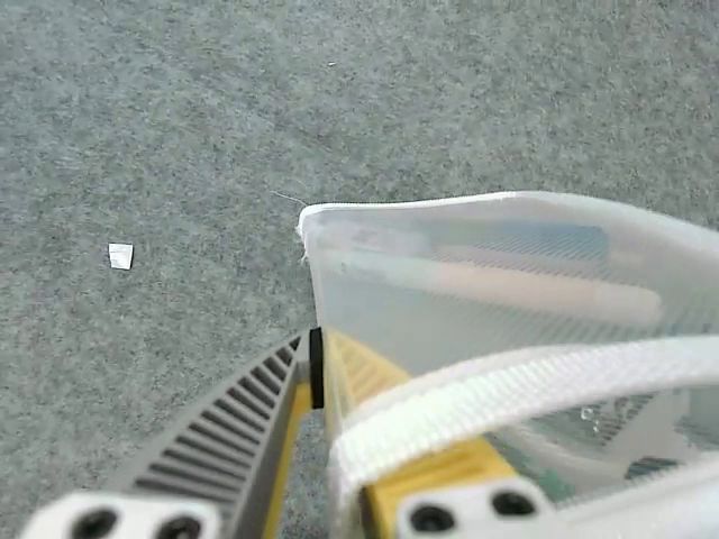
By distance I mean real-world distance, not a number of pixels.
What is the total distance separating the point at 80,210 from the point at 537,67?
30.3 cm

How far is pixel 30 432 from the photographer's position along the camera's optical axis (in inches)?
10.79

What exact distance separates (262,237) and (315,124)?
0.08m

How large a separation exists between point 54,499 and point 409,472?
0.868 ft

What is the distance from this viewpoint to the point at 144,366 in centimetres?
28.6

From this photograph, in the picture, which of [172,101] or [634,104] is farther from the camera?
[634,104]

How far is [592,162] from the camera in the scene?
1.110ft

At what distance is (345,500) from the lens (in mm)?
86

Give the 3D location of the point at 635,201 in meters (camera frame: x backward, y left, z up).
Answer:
(-0.337, -0.189, 0.041)

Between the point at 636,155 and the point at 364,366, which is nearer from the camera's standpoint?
the point at 364,366

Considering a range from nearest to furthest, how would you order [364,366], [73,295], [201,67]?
[364,366] < [73,295] < [201,67]

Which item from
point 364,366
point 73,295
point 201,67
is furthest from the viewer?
point 201,67

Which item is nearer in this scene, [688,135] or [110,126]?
[110,126]

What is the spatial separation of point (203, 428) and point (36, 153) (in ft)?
0.90

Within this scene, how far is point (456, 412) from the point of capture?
9.1 centimetres

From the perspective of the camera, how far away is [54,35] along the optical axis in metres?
0.31

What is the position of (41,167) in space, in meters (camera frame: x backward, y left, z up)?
(-0.298, 0.177, 0.056)

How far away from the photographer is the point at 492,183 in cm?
32.7

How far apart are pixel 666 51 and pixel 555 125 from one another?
0.11 m

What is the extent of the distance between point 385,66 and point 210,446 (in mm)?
296

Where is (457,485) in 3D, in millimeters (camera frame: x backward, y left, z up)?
(-80, -17, -35)

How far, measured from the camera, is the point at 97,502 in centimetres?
7.1

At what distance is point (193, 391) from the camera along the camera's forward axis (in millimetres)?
287
